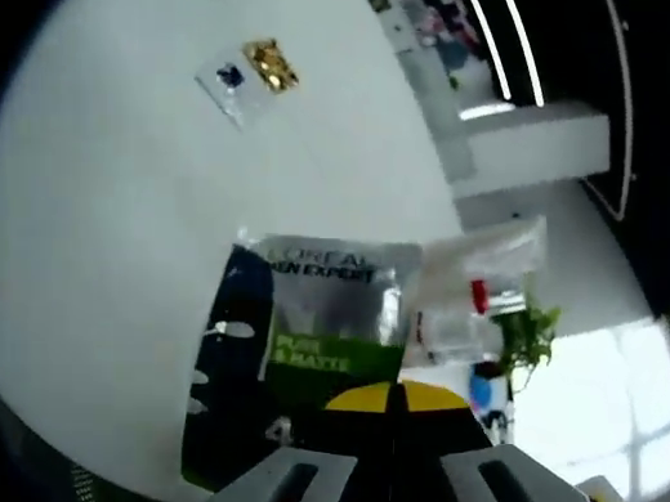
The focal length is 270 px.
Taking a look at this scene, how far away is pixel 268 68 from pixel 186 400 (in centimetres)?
26.9

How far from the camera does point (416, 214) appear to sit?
0.539 meters

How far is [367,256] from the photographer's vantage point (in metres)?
0.151

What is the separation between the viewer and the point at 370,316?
13.3cm

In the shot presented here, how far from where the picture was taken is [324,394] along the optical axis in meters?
0.111

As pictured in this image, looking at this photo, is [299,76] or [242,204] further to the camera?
[299,76]

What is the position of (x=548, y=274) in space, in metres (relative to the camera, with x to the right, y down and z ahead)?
(2.011, 0.207, 2.019)

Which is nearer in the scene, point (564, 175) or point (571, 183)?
point (564, 175)

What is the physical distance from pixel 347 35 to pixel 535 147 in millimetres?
2499

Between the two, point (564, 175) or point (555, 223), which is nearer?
point (564, 175)

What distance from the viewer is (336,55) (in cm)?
35.5

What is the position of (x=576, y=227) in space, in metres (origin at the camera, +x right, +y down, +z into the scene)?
(2.599, -0.315, 2.116)

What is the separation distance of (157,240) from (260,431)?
106 mm

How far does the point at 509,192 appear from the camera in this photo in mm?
2890

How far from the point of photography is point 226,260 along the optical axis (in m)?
0.157

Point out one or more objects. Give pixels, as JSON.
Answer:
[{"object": "white worktop", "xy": [115, 209]}]

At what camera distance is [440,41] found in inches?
105.12

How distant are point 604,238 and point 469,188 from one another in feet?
5.499
